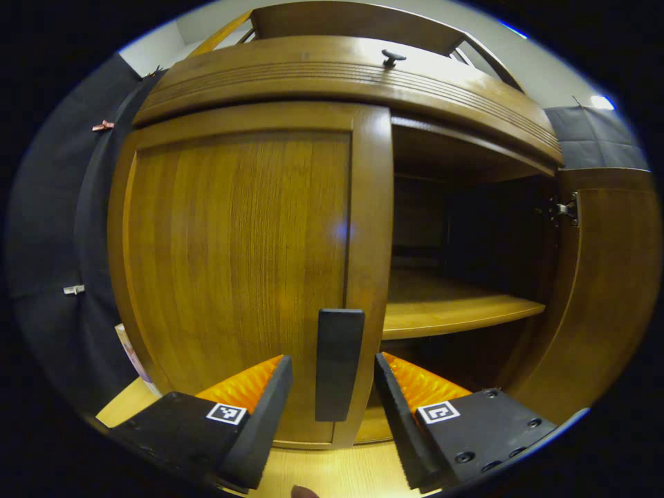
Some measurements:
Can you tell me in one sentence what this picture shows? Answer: A gripper with two orange-padded fingers is in front of a wooden cabinet with a dark handle on its left door, its right door swung open, and dark cloth hanging behind it.
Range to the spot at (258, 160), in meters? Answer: 0.150m
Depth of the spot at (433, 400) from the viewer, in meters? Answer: 0.071m
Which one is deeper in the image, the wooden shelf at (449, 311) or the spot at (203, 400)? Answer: the wooden shelf at (449, 311)
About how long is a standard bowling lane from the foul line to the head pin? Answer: It is 60 feet, or about 18.3 metres, long.
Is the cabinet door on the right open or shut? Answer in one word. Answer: Open
